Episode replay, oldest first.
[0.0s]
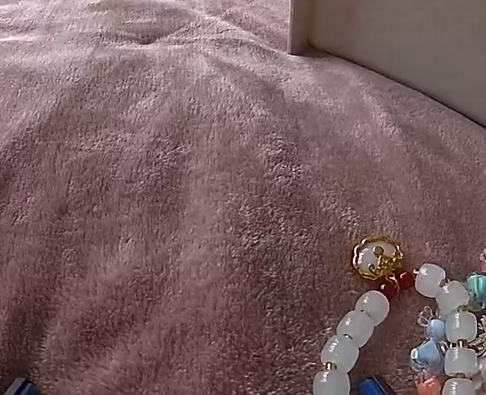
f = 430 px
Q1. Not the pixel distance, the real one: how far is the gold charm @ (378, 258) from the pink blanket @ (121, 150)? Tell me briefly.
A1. approx 10.0 cm

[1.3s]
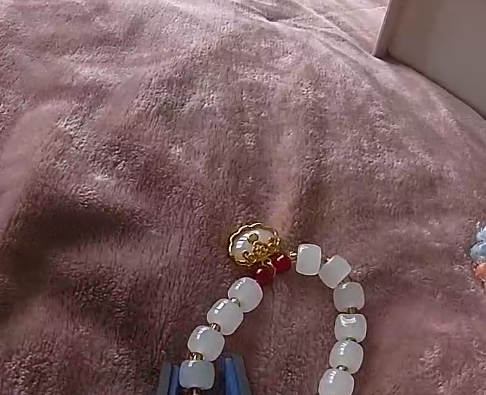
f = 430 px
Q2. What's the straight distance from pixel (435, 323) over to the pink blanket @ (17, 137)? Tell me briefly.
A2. Close to 17.1 cm.

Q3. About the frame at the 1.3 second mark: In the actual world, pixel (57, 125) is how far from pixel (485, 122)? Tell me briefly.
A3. Straight line: 27.9 cm.

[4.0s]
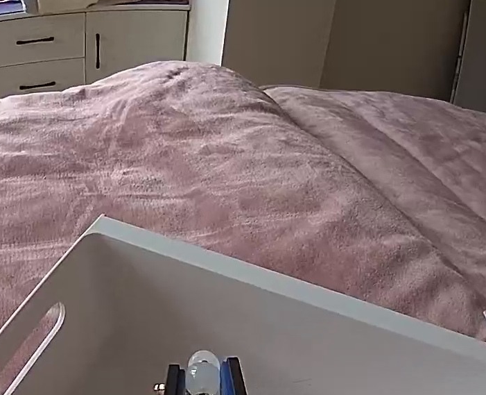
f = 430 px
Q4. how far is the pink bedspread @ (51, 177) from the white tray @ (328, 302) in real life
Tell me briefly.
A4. That's roughly 34.1 cm.

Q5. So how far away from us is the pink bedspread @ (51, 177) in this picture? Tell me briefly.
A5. That's 43.0 cm.

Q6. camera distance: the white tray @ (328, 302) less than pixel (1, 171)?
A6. yes

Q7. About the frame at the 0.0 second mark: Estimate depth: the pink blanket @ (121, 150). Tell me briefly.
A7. That's 15.7 cm.

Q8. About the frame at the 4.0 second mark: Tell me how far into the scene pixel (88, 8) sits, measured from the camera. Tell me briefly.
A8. It's roughly 129.8 cm from the lens.

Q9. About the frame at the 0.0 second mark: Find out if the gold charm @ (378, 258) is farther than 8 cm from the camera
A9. yes

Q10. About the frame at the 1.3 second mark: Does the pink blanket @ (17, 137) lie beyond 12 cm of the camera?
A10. yes

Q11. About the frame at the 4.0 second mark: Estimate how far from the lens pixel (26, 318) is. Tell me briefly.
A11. The depth is 19.1 cm.

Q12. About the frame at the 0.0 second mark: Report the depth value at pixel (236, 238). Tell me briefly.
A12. 13.4 cm from the camera.

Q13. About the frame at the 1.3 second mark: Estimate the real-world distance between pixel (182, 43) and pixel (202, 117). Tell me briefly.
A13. Close to 6.6 cm.

